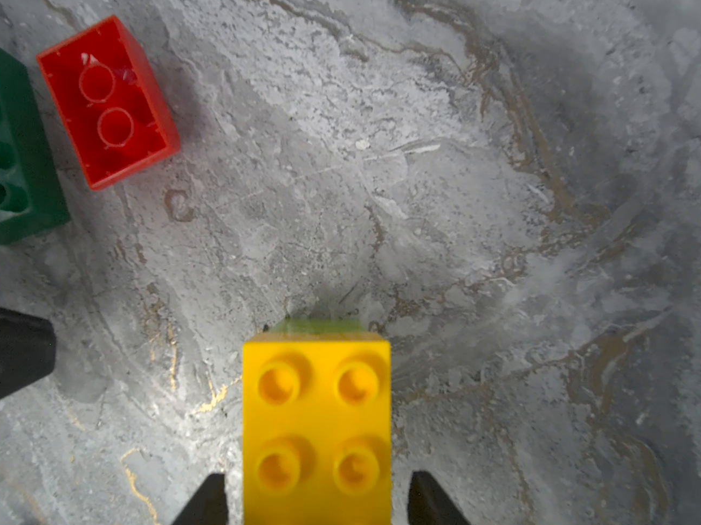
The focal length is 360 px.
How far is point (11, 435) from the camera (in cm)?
15.0
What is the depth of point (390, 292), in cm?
14.6
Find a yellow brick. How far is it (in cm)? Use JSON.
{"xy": [317, 379], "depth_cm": 7.6}
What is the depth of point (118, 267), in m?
0.15
